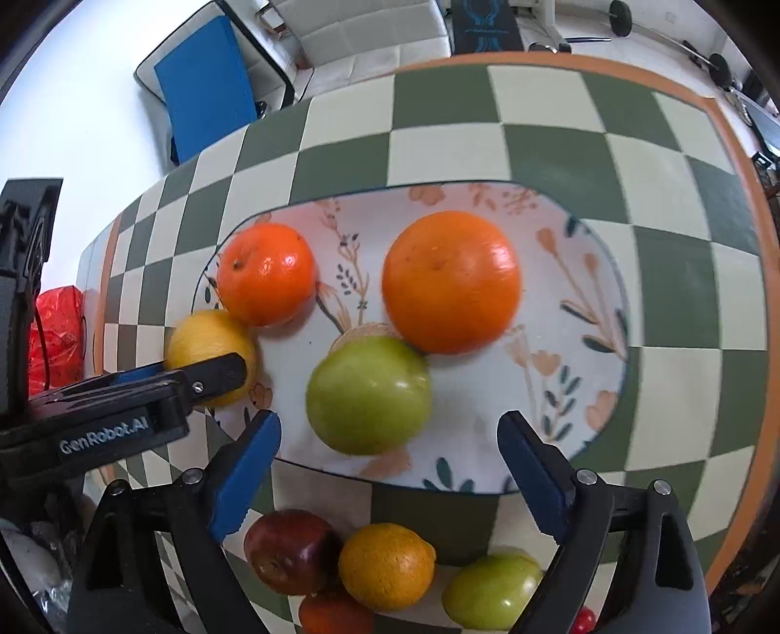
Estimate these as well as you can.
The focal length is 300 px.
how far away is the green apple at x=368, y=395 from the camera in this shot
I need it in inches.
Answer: 4.5 inches
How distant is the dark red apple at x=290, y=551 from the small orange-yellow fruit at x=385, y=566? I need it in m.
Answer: 0.060 metres
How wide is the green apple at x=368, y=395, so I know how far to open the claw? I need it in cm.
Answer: 5.1 centimetres
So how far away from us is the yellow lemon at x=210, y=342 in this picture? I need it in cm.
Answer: 14.5 centimetres
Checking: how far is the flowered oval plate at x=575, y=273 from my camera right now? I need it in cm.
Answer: 12.8 centimetres
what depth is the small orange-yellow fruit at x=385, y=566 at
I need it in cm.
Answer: 11.8 centimetres
